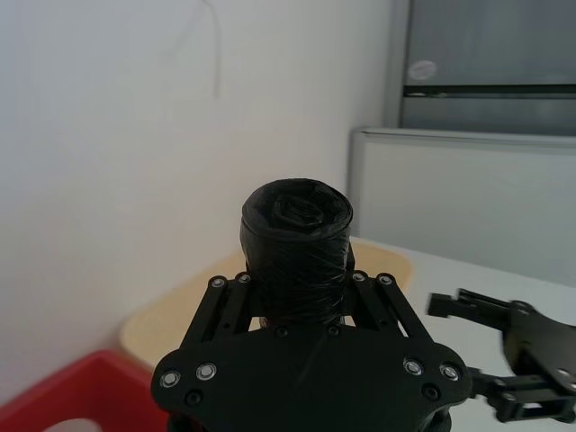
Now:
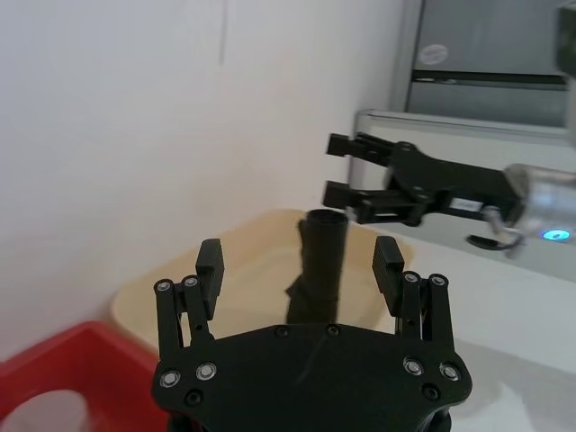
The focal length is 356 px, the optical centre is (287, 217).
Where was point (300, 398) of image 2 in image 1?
on the gripper
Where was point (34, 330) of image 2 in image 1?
[48, 362]
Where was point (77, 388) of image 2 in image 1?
[90, 416]
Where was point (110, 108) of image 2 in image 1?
[113, 149]
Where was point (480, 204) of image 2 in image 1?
moved
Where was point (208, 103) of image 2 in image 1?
[205, 135]
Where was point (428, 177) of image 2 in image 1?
moved
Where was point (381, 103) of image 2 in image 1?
[374, 120]
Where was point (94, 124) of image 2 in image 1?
[98, 165]
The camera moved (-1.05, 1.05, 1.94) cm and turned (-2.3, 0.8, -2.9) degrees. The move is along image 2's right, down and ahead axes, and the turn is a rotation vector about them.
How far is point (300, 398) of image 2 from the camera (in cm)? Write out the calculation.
Same point in image 1: it moves with the camera, so can't triangulate
Estimated depth ≈ 11.2 cm
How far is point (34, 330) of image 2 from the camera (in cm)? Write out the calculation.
Same point in image 1: (48, 362)
Lens distortion: small
With the camera's turn undone = (48, 362) rotated by (2.3, -0.8, 2.9) degrees = (38, 335)
Shift in y = 335 - 330 = 5 px, too small to triangulate
Estimated depth ≈ 30.7 cm
